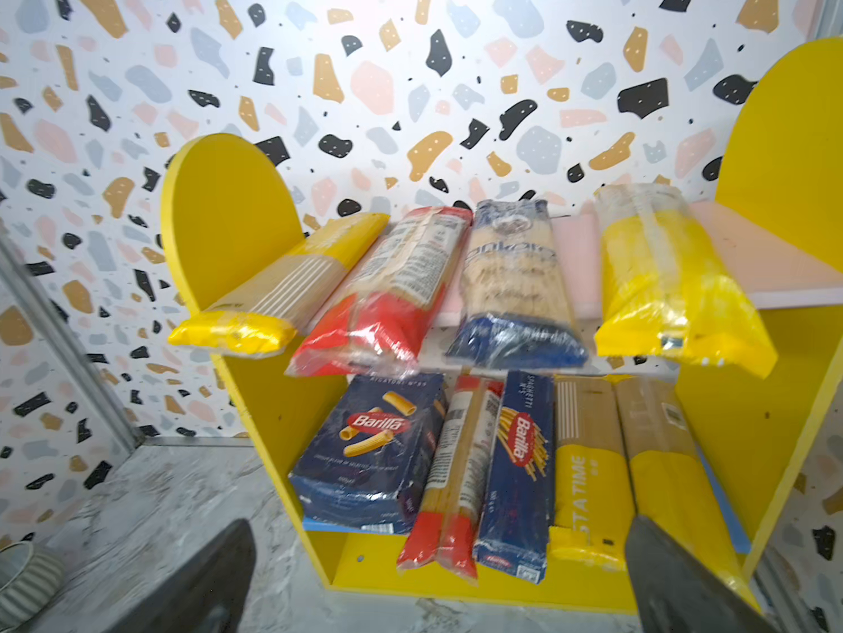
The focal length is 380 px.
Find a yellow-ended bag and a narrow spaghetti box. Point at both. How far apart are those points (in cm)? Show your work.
Yellow-ended bag: pixel (250, 326), depth ~ 26.1 cm
Narrow spaghetti box: pixel (518, 508), depth ~ 38.5 cm
Difference in the image plane ~ 27.5 cm
Depth difference = 38.5 - 26.1 = 12.4 cm
Total distance = sqrt(difference in the image plane**2 + depth difference**2) = sqrt(27.5**2 + 12.4**2) = 30.2 cm
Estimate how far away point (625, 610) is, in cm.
45.1
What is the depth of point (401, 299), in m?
0.24
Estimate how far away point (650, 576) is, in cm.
8.3
